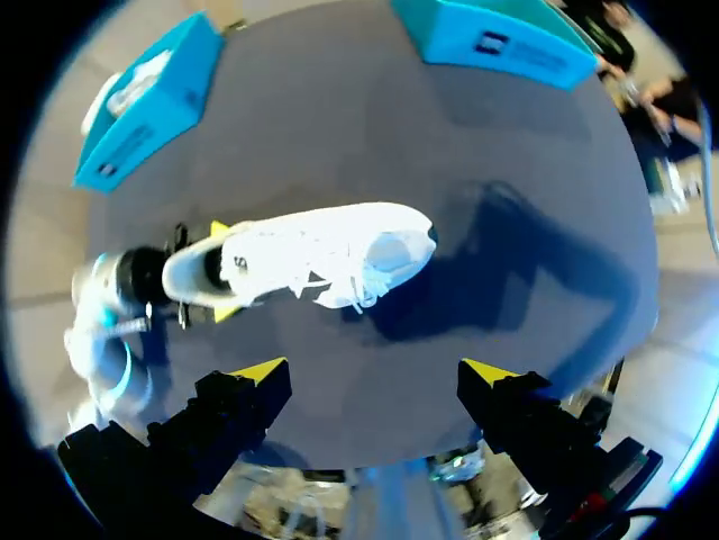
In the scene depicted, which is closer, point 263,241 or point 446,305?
point 263,241

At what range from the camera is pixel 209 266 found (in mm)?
228

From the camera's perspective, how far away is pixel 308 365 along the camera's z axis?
0.292 metres

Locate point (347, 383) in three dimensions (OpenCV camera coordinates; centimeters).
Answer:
(-3.7, 14.2, 29.3)

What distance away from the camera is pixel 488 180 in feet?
0.919

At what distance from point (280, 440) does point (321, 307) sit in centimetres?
24.9

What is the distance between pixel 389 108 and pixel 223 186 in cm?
26.6

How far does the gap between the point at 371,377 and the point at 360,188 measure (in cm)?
24.4

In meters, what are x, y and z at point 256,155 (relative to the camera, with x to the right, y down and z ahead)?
(-0.170, -0.173, 0.276)

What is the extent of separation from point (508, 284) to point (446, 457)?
2.944ft

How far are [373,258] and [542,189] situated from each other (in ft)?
0.964

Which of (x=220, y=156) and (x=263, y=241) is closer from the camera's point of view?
(x=263, y=241)

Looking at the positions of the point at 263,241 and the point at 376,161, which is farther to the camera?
the point at 376,161

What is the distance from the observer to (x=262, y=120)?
27.3 centimetres

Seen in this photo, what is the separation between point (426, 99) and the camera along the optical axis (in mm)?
273

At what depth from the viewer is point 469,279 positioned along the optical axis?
0.287 metres

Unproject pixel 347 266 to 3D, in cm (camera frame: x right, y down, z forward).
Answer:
(-2.3, -0.9, 20.0)

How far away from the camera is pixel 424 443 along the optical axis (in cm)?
30.0

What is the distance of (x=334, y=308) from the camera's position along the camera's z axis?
28.8cm

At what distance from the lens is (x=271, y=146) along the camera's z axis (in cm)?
27.6
